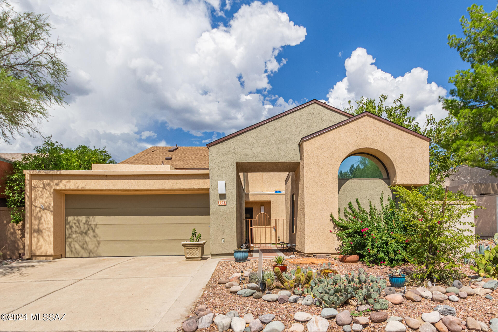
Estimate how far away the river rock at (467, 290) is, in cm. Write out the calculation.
Edge pixels: (461, 287), (474, 294)
Actual span: about 29.5 cm
Span in pixels = sqrt((474 - 461)^2 + (294 - 287)^2) = 15 px
Focal length: about 270 px
Distance from the camera = focal length * actual span / span in pixels = 270 * 29.5 / 15 = 531.0 cm
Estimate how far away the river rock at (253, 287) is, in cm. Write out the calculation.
Edge pixels: (246, 284), (261, 288)
Actual span: about 32.4 cm
Span in pixels = sqrt((261 - 246)^2 + (288 - 284)^2) = 16 px
Distance from the camera = focal length * actual span / span in pixels = 270 * 32.4 / 16 = 546.8 cm
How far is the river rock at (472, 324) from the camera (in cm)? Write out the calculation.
Edge pixels: (466, 325), (479, 325)
Actual span: about 20.8 cm
Span in pixels = 479 - 466 = 13 px
Distance from the camera = focal length * actual span / span in pixels = 270 * 20.8 / 13 = 432.0 cm
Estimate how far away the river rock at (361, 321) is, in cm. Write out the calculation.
Edge pixels: (352, 318), (369, 322)
Actual span: about 27.0 cm
Span in pixels = sqrt((369 - 352)^2 + (322 - 318)^2) = 17 px
Distance from the camera = focal length * actual span / span in pixels = 270 * 27.0 / 17 = 428.8 cm
